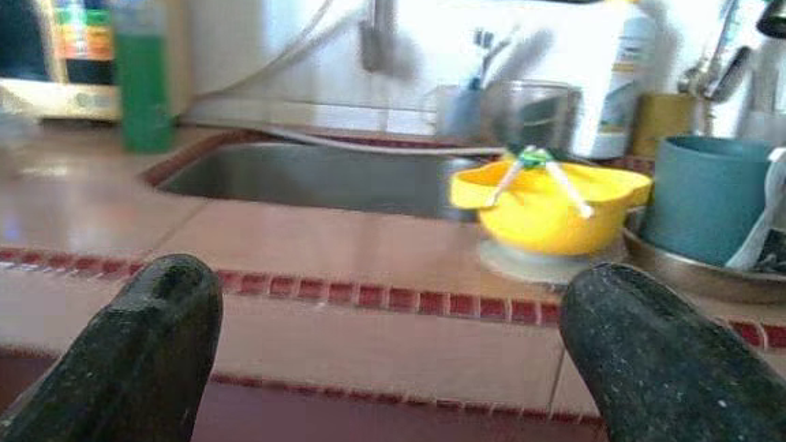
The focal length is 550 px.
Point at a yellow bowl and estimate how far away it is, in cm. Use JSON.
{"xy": [546, 203], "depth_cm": 35.5}
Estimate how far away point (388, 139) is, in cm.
81.4
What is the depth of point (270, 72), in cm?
85.6
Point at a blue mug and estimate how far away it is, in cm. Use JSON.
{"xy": [712, 195], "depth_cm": 35.4}
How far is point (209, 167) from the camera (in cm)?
72.5
